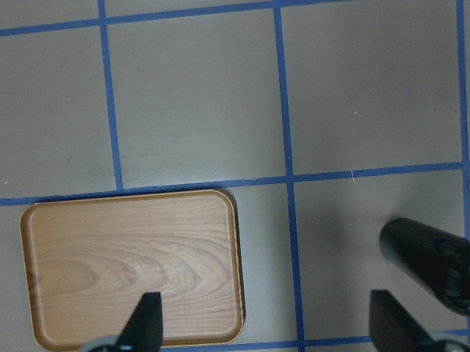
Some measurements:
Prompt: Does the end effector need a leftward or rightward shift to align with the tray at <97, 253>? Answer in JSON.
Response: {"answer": "left"}

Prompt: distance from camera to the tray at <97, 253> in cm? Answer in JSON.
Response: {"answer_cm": 49.4}

